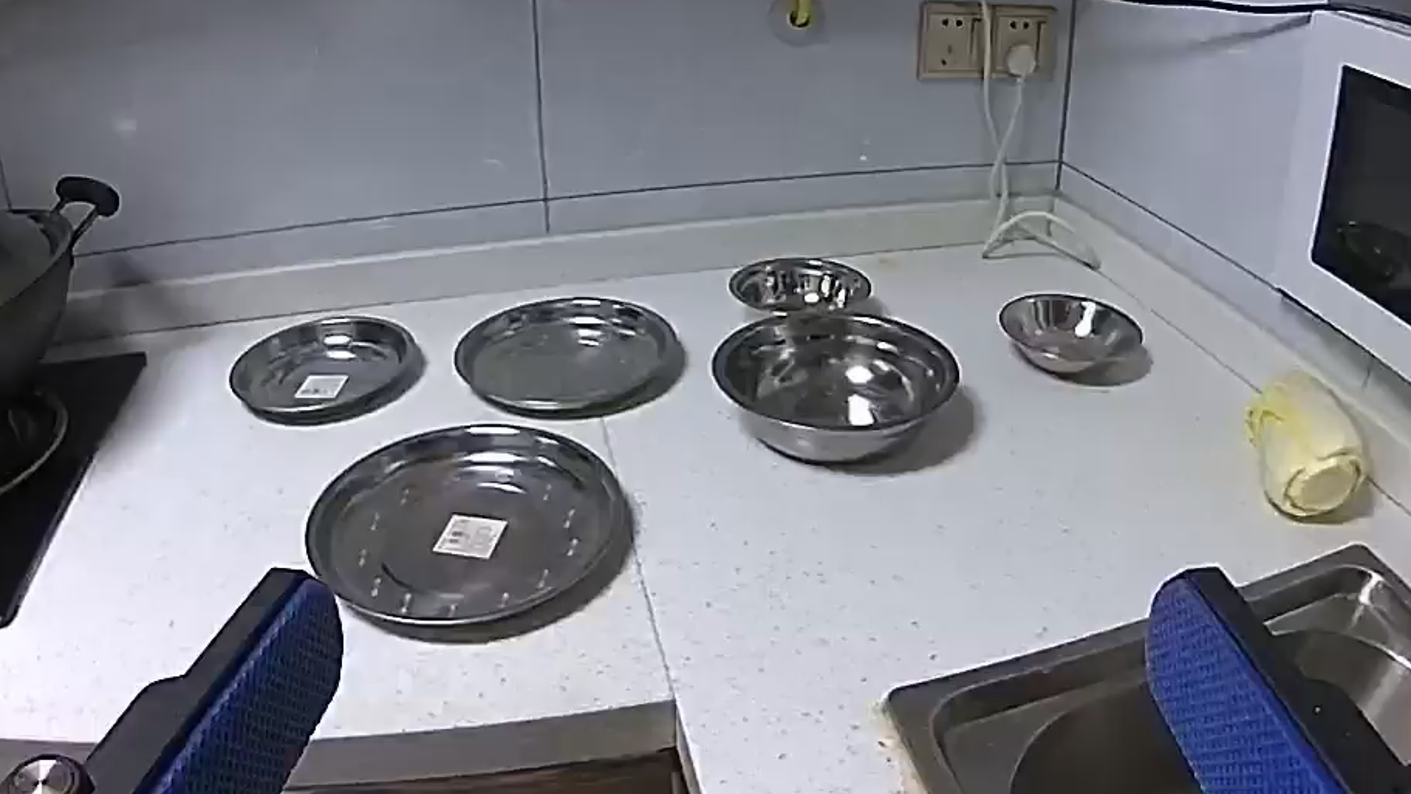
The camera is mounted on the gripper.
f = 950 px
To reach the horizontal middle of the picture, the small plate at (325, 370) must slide right.
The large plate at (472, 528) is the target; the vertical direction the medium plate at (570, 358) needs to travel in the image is down.
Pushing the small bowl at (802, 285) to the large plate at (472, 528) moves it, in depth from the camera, closer
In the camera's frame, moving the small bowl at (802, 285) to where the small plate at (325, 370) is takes 424 mm left, 76 mm down and 109 mm back.
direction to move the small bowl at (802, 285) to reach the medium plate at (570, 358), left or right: left
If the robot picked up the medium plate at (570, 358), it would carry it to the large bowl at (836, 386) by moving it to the right in the frame.
